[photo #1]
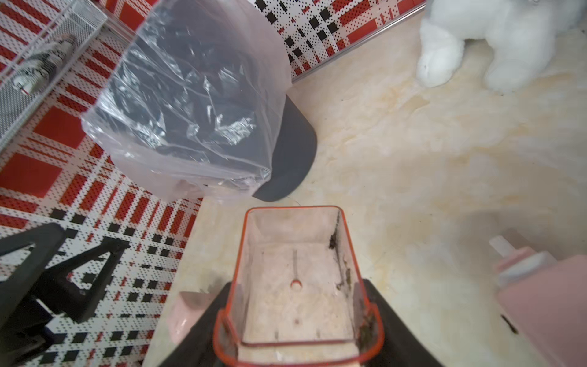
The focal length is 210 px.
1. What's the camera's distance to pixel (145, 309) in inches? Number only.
21.6
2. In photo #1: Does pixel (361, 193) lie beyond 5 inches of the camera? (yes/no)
yes
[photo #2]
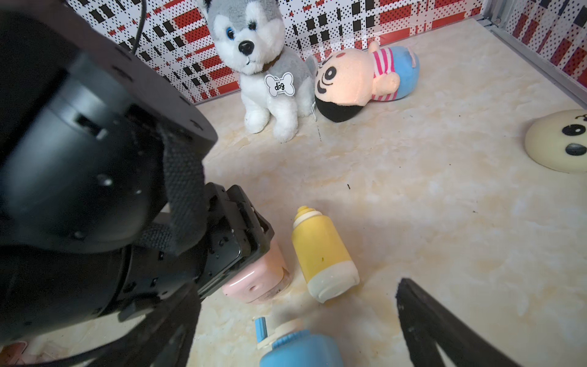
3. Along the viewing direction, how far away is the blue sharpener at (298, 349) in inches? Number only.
6.1
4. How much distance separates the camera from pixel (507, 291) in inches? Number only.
7.8
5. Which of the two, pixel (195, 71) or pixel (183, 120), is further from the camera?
pixel (195, 71)
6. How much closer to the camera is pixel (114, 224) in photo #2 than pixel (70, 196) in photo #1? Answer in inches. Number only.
14.9
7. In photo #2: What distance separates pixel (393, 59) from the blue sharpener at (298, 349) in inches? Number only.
14.9
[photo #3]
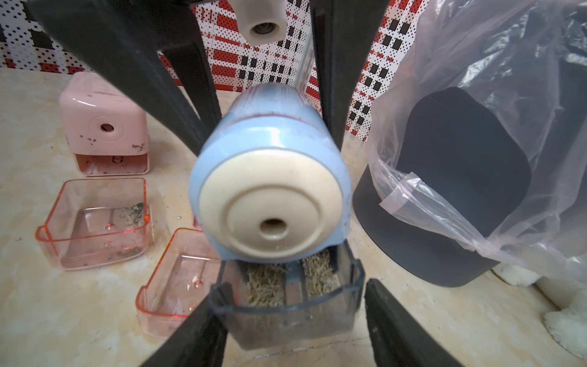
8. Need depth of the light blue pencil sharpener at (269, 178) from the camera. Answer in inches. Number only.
2.3
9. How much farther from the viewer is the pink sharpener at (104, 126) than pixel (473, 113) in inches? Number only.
1.4
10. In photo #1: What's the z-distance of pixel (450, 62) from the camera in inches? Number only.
11.0
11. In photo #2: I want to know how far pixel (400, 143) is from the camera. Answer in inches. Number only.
12.8
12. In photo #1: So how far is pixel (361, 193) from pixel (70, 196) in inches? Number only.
24.9
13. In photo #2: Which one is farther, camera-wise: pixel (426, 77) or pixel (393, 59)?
pixel (426, 77)
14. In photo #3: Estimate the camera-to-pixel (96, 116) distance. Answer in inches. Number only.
6.6
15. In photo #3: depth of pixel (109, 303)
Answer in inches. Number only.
5.4
